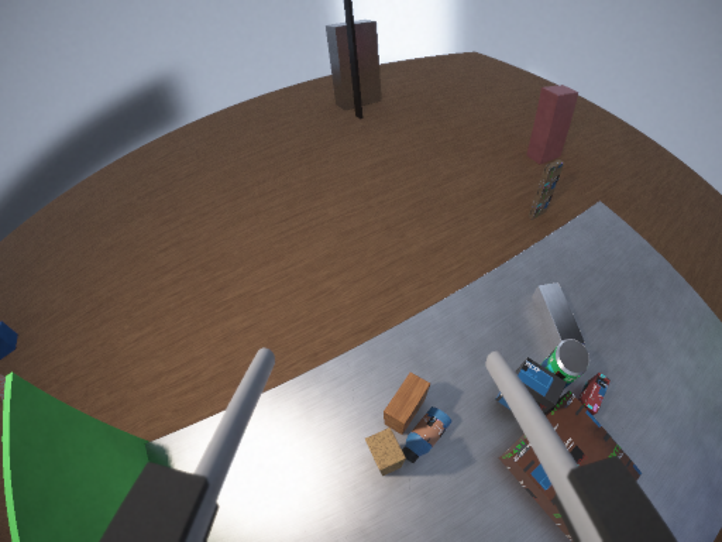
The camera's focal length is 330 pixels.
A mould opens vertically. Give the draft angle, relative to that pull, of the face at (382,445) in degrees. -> 90 degrees
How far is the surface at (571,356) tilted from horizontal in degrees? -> 0 degrees
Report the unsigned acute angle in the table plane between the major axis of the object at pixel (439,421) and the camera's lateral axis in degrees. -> 48 degrees
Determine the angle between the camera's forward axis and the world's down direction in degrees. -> 39 degrees
